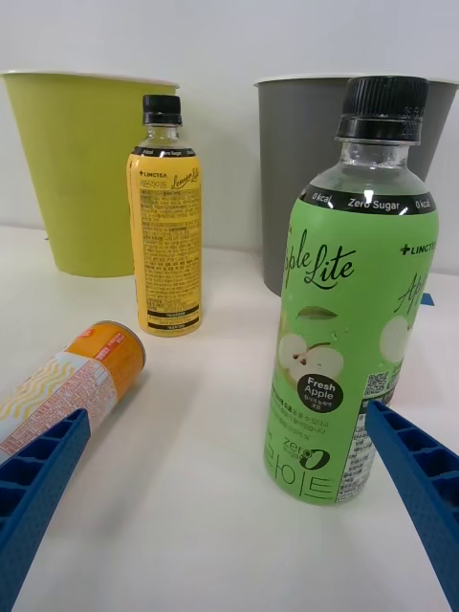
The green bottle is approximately 6 cm in width.
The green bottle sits 15 cm from the camera.
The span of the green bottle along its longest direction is 20 cm.
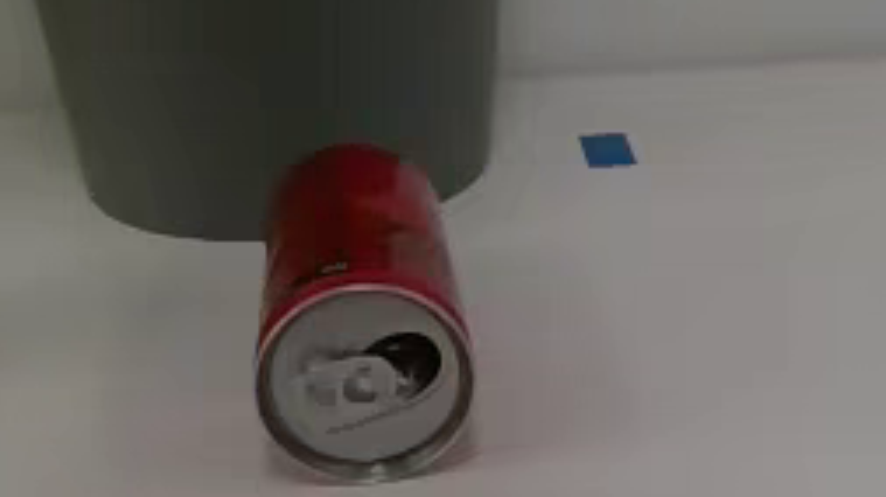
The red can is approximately 5 cm in width.
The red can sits 32 cm from the camera.
